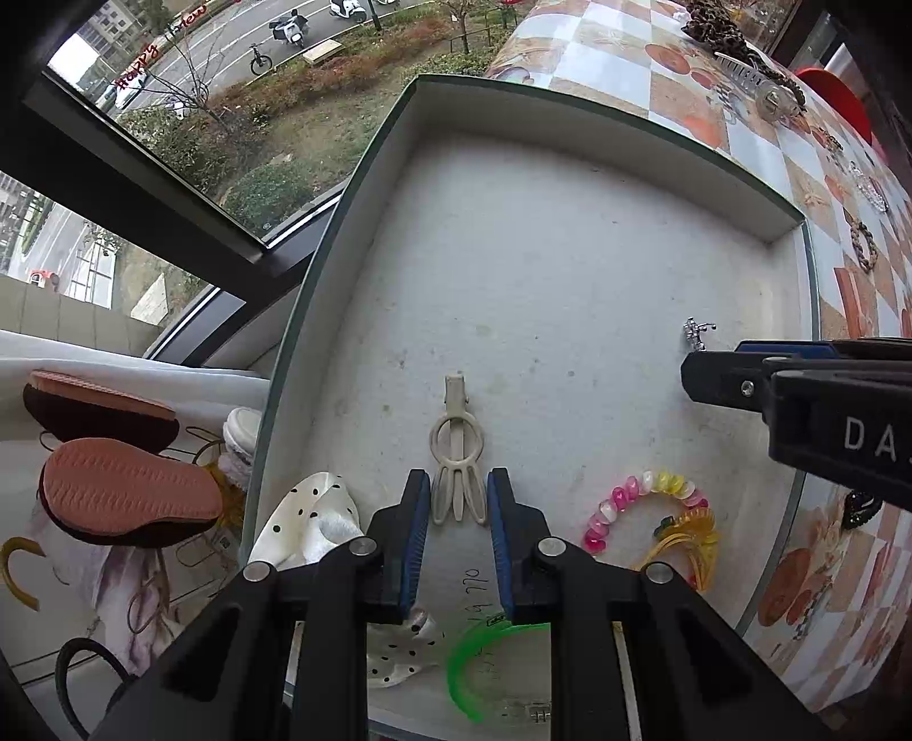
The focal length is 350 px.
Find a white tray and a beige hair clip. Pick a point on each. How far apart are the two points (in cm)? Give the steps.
White tray: at (570, 137), depth ≈ 13.5 cm
Beige hair clip: at (457, 451), depth ≈ 12.9 cm
Difference across the image ≈ 15.8 cm
Depth difference = 13.5 - 12.9 = 0.6 cm
Straight-line distance = sqrt(difference across the image^2 + depth difference^2) = sqrt(15.8^2 + 0.6^2) = 15.8 cm
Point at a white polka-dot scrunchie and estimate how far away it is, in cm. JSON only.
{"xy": [312, 521], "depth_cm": 10.0}
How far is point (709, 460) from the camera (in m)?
0.13
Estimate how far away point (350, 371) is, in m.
0.14
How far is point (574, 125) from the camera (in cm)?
12.7
